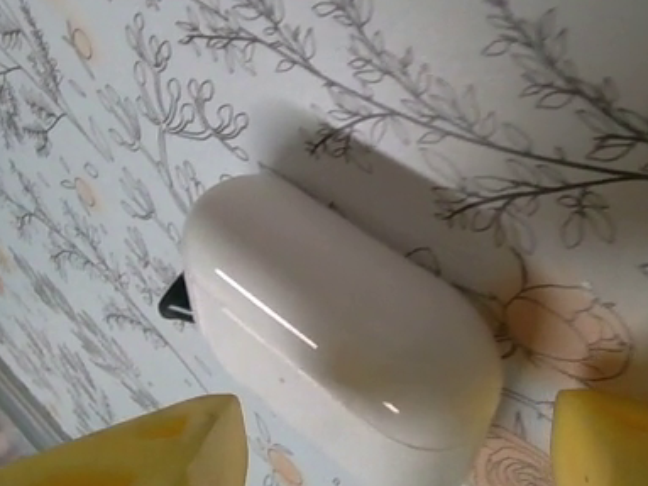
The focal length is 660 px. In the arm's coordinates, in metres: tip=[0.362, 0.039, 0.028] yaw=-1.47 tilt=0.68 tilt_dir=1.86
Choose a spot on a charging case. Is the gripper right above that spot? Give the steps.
Charging case: at (344, 332)
Where the gripper would land: (399, 422)
Error right in the picture ≈ -0.009 m
Error up in the picture ≈ 0.013 m
Picture right, in the arm's axes = (cos(yaw), sin(yaw)) = (cos(-1.47), sin(-1.47)) = (0.101, -0.995)
Picture up, in the arm's axes = (-sin(yaw), cos(yaw)) = (0.995, 0.101)
Move = error right * picture right + error up * picture up = -0.009 * (0.101, -0.995) + 0.013 * (0.995, 0.101) = (0.012, 0.010) m
Target = tip + move = (0.362, 0.039) + (0.012, 0.010) = (0.374, 0.049) m
Length of the move = sqrt(0.012^2 + 0.010^2) = 0.016 m
Lined up (within 0.02 m)? 0.016 < 0.02, so yes
